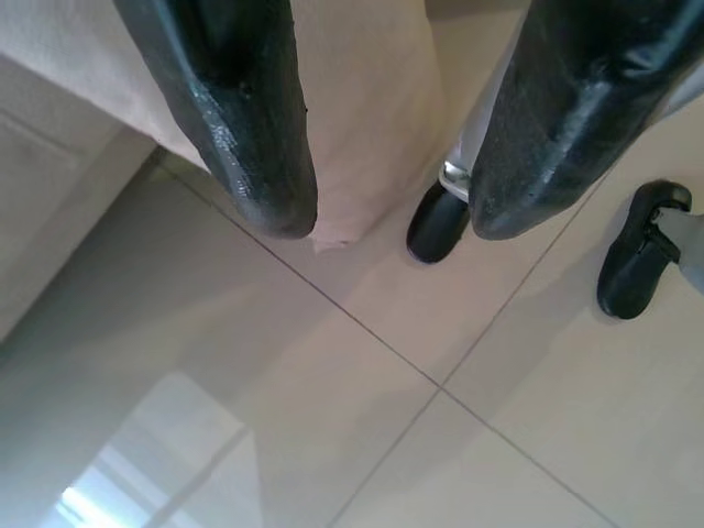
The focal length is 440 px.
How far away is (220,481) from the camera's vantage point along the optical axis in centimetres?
71.3

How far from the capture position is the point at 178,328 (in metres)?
0.82

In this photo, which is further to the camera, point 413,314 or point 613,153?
point 413,314

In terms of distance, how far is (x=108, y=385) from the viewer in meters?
0.85

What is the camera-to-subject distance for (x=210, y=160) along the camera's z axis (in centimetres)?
6.9

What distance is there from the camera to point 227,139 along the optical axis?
0.06 m

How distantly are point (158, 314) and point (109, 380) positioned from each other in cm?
16.7

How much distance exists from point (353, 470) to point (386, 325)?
22.5 centimetres

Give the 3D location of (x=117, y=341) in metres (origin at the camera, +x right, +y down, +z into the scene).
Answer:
(-0.462, 0.143, 0.857)

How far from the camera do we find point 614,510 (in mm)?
617

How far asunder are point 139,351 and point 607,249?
83.1cm

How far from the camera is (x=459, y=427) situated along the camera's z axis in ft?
2.11

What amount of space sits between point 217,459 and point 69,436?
1.131 feet

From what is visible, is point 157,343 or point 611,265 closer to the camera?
point 611,265

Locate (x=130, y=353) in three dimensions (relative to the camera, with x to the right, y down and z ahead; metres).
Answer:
(-0.431, 0.165, 0.849)

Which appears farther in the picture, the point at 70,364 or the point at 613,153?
the point at 70,364

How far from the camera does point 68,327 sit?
2.864 feet
